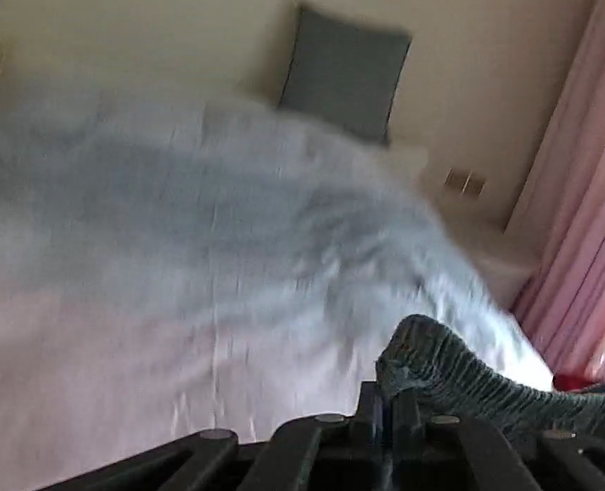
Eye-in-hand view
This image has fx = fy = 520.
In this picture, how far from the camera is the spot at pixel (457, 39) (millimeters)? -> 1678 mm.
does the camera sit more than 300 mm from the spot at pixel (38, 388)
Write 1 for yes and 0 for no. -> 1
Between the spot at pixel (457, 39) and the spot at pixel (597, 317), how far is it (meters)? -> 1.063 m.
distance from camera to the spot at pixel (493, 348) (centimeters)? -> 99.7 cm.
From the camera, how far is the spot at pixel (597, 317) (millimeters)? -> 1393 mm.
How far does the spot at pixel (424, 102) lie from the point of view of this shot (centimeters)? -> 175.6 cm.
